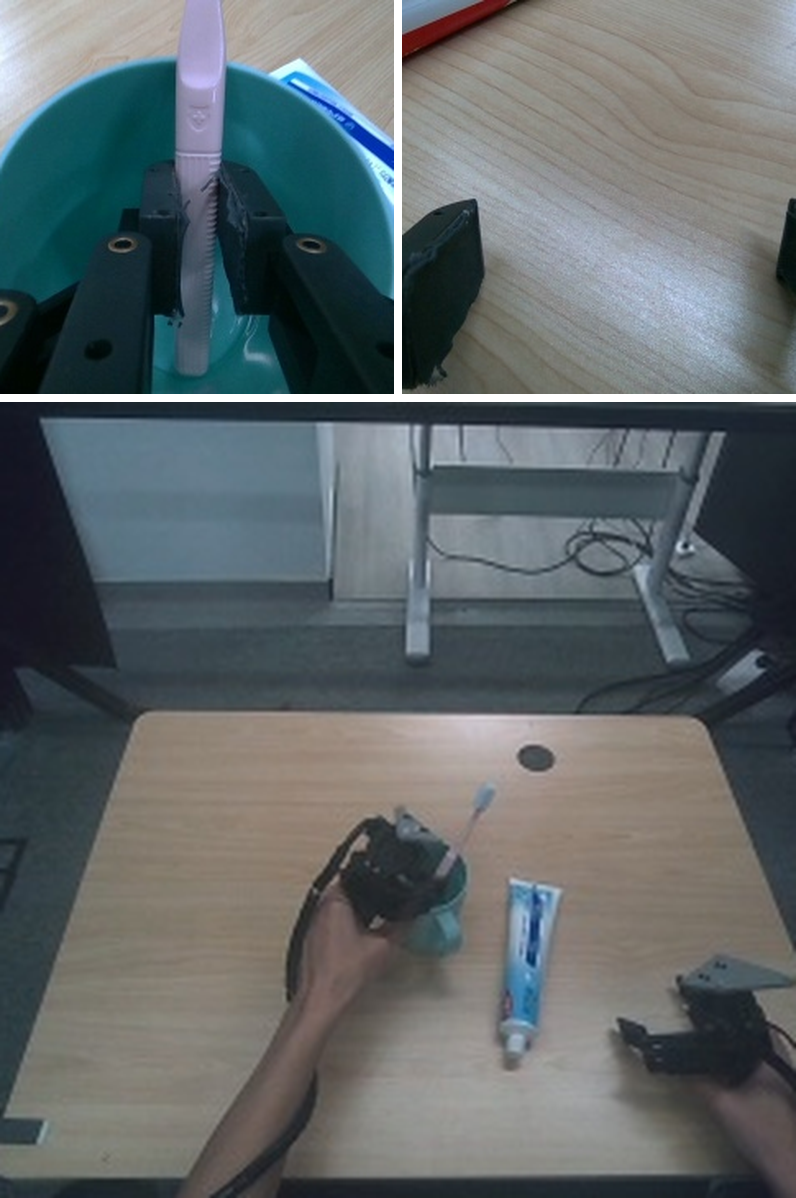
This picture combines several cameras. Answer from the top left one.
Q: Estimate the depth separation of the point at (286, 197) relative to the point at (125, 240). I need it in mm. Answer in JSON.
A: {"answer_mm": 28}
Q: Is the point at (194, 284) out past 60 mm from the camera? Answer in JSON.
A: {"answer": true}
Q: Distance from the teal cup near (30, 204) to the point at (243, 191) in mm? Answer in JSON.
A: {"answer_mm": 55}
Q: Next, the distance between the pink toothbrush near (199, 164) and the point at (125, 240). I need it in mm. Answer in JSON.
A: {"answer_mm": 32}
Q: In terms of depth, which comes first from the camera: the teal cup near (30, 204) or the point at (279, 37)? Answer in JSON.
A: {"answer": "teal cup near (30, 204)"}
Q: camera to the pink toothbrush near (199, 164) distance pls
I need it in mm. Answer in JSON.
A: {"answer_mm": 98}
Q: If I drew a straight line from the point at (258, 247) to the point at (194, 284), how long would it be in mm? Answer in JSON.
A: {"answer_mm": 33}
